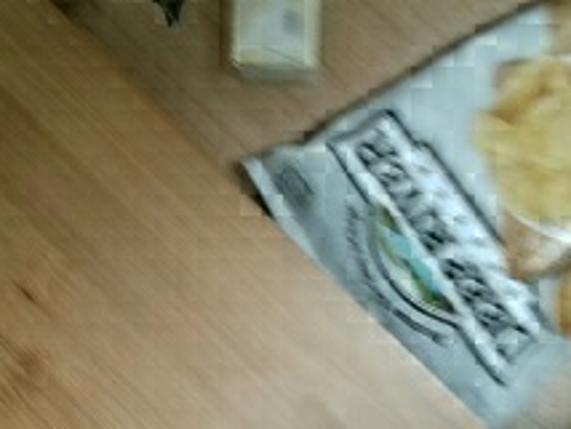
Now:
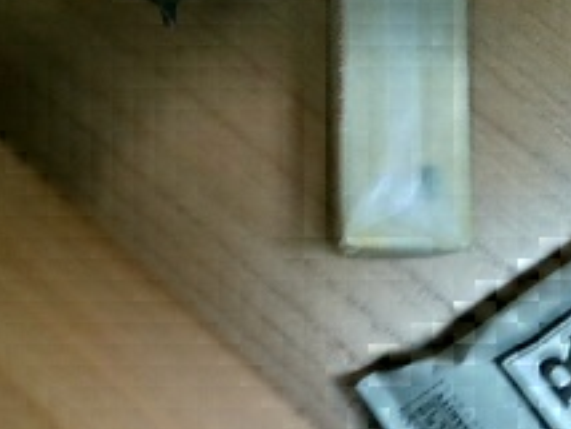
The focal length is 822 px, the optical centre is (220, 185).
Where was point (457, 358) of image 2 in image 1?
[306, 144]
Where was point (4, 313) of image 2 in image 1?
[7, 59]
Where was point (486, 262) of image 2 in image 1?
[340, 89]
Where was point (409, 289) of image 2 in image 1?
[289, 107]
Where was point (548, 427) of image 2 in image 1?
[356, 185]
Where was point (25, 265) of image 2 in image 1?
[20, 32]
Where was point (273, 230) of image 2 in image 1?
[195, 60]
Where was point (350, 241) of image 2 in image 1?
[238, 59]
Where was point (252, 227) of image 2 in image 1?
[180, 57]
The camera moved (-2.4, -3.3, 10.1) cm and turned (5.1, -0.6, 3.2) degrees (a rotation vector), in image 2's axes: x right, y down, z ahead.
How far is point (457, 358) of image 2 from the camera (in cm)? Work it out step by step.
Match in image 1: (306, 144)
Lens distortion: small
Without the rotation = (306, 144) rotated by (-5.1, 0.6, -3.2) degrees = (314, 212)
Parallax in y = 212 − 358 = -146 px
Pixels from centre = 212 − 185 = 27 px
Depth = (focal length × move down − pixels from centre × move ahead) / parallax = (822 × (-3.3) − 27 × 10.1) / (-146) = (-2712.6 − 272.7) / (-146) = -2985.3 / (-146) = 20.4 cm
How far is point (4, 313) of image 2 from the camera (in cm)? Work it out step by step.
Match in image 1: (7, 59)
Lens distortion: small
Without the rotation = (7, 59) rotated by (-5.1, 0.6, -3.2) degrees = (13, 145)
Parallax in y = 145 − 313 = -168 px
Pixels from centre = 145 − 185 = -40 px
Depth = (focal length × move down − pixels from centre × move ahead) / parallax = (822 × (-3.3) − (-40) × 10.1) / (-168) = (-2712.6 − (-404)) / (-168) = -2308.6 / (-168) = 13.7 cm
